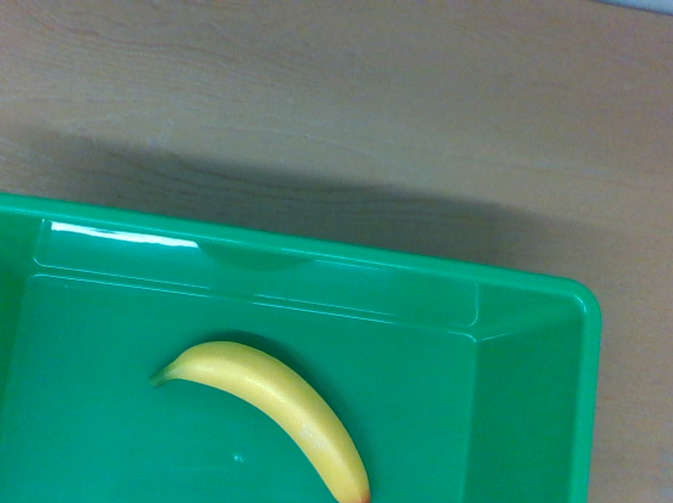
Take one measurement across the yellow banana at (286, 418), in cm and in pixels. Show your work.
Physical span ≈ 15.3 cm
Endpoints: (184, 352), (364, 469)
Span in pixels = √((364 − 184)² + (469 − 352)²) = 215 px
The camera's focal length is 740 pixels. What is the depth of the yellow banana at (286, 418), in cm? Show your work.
Distance = focal length × physical span / span in pixels = 740 × 15.3 / 215 = 52.7 cm
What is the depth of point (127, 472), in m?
0.541
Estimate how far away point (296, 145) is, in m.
0.577
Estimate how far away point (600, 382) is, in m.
0.579
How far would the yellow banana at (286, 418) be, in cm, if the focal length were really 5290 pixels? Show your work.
Distance = focal length × physical span / span in pixels = 5290 × 15.3 / 215 = 376.5 cm
